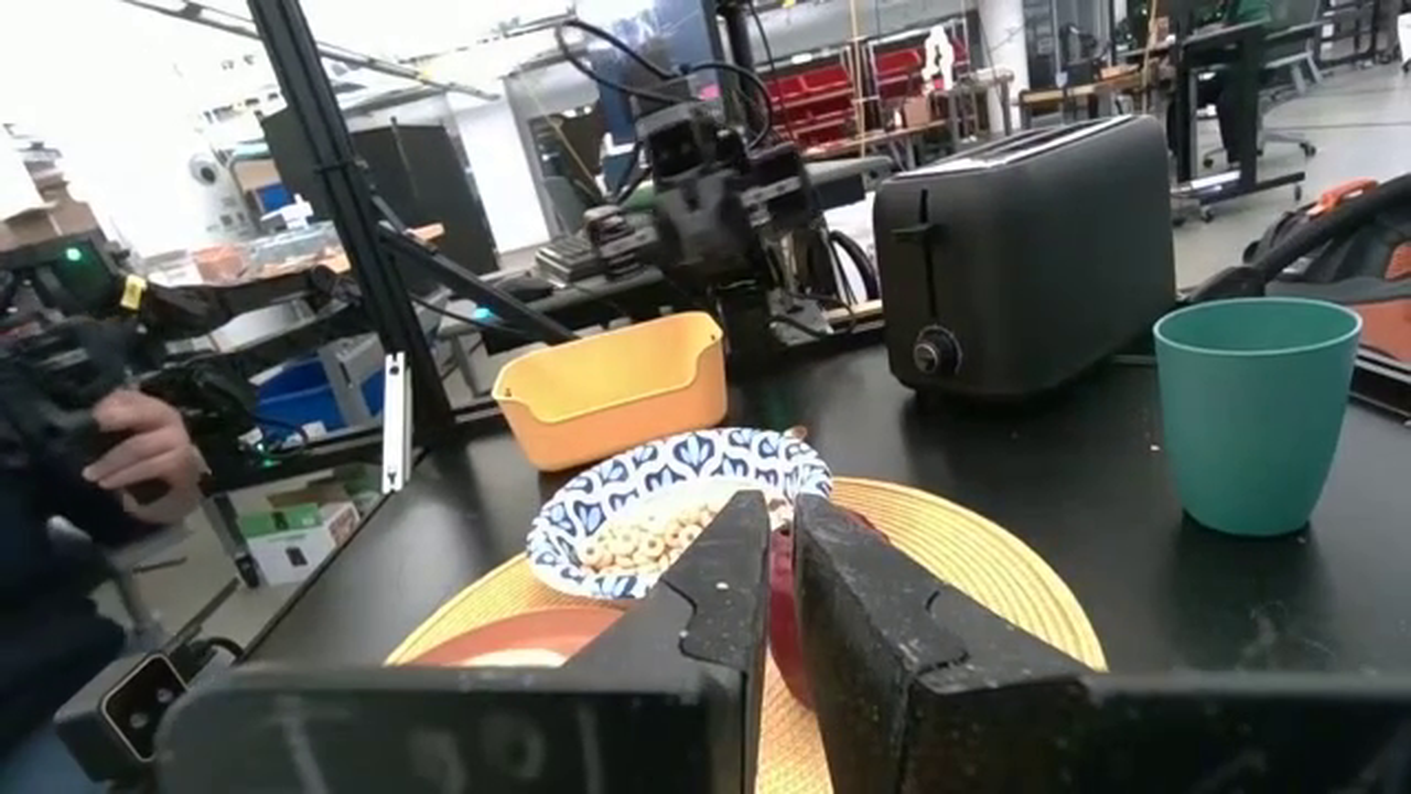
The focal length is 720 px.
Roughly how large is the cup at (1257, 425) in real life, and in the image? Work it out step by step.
Physical span ≈ 11.8 cm
Opposite edges: (1257, 298), (1257, 534)
Span in pixels = 534 - 298 = 236 px
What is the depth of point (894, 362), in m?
0.586
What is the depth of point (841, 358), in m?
0.737
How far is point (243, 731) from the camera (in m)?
0.034
